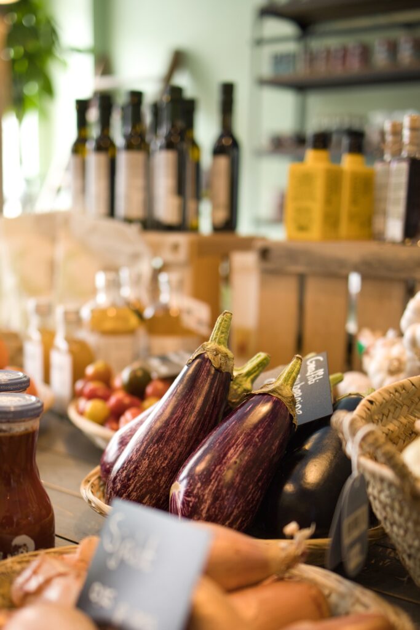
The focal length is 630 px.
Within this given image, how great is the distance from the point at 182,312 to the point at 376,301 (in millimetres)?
407

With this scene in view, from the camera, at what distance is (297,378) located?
0.72 metres

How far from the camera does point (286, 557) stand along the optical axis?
481 millimetres

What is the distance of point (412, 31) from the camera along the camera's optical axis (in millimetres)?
3490

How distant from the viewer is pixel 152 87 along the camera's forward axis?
4.74m

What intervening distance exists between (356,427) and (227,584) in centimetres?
16

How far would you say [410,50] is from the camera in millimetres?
3242

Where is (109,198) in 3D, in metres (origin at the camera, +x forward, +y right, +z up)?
(1.83, -0.29, 0.34)

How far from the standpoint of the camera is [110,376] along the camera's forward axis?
118cm

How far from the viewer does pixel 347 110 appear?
390 centimetres

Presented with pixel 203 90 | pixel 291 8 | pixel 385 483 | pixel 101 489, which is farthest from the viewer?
pixel 203 90

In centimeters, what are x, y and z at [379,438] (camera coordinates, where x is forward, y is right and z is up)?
(48, 13, -9)

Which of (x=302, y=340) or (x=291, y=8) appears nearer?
(x=302, y=340)

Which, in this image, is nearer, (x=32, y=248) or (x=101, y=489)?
(x=101, y=489)

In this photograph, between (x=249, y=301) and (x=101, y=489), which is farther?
(x=249, y=301)

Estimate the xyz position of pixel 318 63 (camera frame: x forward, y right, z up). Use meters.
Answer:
(3.58, 0.61, 1.42)

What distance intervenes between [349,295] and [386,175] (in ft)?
0.87

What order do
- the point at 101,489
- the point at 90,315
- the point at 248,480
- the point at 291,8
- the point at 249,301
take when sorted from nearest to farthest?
the point at 248,480 → the point at 101,489 → the point at 90,315 → the point at 249,301 → the point at 291,8

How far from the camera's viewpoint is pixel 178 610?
1.18 ft

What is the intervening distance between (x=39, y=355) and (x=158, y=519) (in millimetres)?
957

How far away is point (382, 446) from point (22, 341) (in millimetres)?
1138

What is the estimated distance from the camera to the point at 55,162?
5.35 m

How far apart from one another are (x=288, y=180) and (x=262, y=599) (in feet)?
3.49
